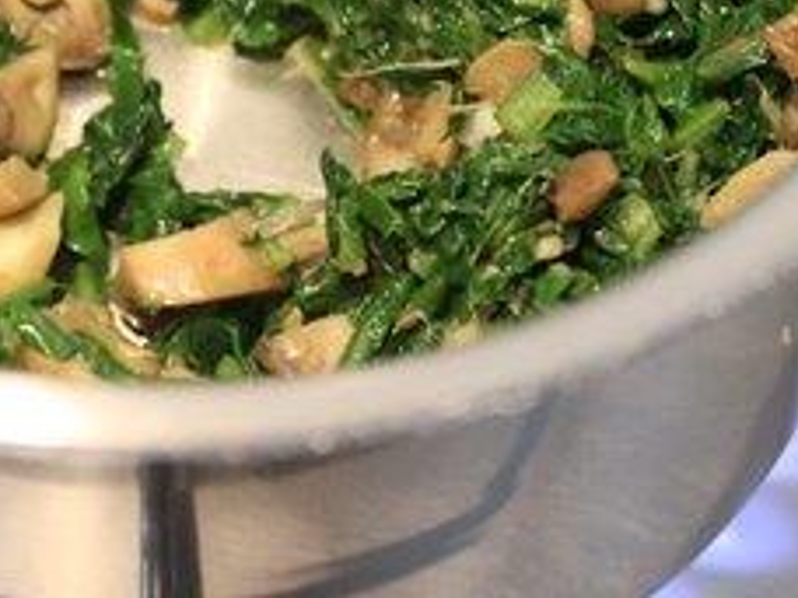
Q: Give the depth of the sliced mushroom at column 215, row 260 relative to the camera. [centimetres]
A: 41.3
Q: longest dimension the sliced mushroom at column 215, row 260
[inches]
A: 0.9
